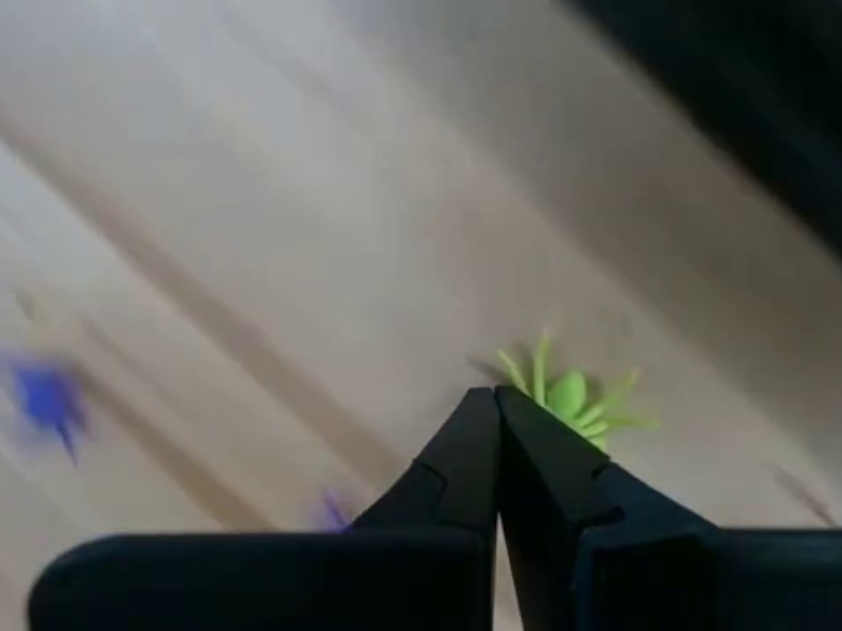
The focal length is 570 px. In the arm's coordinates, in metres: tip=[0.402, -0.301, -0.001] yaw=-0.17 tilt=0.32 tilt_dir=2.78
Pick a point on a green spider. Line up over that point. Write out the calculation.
Green spider: pixel (590, 421)
Where the gripper would land: (503, 410)
Error right in the image: about 0.016 m
Error up in the image: about 0.001 m
Image right, in the arm's axes = (cos(yaw), sin(yaw)) = (cos(-0.17), sin(-0.17)) = (0.986, -0.169)
Image up, in the arm's axes = (-sin(yaw), cos(yaw)) = (0.169, 0.986)
Move = error right * image right + error up * image up = 0.016 * (0.986, -0.169) + 0.001 * (0.169, 0.986) = (0.016, -0.002) m
Target = tip + move = (0.402, -0.301) + (0.016, -0.002) = (0.418, -0.303) m
Length of the move = sqrt(0.016^2 + (-0.002)^2) = 0.016 m
Lined up to begin with (within 0.02 m)? 0.016 < 0.02, so yes
